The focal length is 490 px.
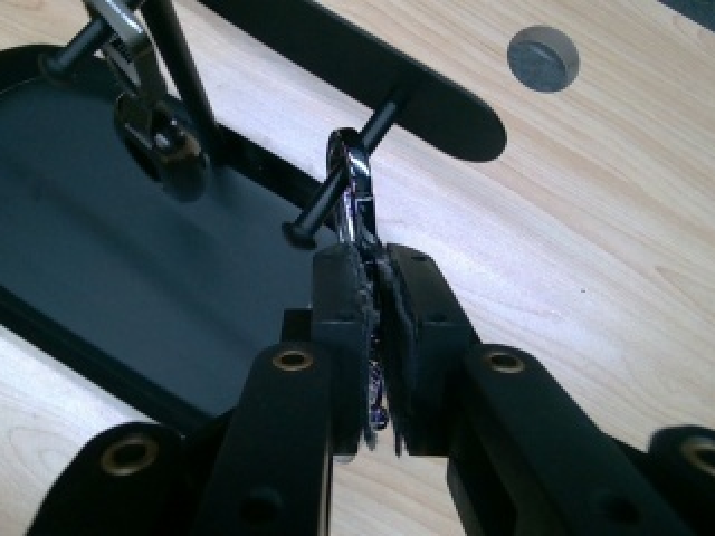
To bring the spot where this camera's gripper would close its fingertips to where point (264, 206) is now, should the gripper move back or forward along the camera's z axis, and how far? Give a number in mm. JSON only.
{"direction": "forward", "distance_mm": 184}

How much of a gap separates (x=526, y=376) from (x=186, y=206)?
0.261 m

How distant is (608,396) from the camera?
29.8cm

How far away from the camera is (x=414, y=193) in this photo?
0.307m

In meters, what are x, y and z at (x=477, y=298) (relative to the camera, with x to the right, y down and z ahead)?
(0.072, 0.018, 0.300)

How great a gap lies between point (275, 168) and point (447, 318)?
0.227 meters

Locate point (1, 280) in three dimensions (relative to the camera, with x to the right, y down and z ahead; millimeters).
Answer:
(-210, 7, 273)

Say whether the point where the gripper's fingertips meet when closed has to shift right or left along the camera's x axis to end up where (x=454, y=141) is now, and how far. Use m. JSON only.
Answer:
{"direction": "right", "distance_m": 0.019}

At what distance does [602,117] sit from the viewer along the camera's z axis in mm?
329

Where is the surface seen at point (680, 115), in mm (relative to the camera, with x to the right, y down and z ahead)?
(215, -102, 335)

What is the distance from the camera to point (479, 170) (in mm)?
314

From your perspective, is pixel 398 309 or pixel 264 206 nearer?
pixel 398 309

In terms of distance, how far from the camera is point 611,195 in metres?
0.320

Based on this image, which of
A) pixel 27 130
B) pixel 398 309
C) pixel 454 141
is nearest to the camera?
pixel 398 309

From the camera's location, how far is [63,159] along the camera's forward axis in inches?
11.34

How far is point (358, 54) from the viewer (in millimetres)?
100

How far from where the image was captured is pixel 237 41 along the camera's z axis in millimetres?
313

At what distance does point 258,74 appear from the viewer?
31.1 centimetres

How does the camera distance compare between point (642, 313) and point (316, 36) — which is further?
point (642, 313)

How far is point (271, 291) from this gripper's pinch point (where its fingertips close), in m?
0.185

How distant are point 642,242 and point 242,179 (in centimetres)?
25.5

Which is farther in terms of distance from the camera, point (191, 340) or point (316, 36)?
point (191, 340)

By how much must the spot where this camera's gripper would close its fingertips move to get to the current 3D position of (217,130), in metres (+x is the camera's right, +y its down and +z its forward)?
(-0.078, -0.081, 0.147)

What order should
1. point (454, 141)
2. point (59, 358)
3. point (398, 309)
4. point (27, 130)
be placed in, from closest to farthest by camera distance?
1. point (398, 309)
2. point (454, 141)
3. point (59, 358)
4. point (27, 130)

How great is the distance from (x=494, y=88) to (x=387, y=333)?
28.1 centimetres

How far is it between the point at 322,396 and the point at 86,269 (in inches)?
10.52
